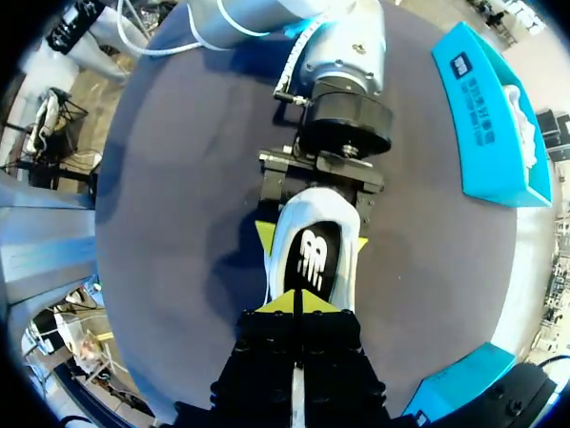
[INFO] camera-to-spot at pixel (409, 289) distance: 25 cm
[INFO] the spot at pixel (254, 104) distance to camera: 24 cm
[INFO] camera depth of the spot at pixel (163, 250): 23 cm
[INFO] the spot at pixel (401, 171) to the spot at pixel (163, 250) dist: 35 cm
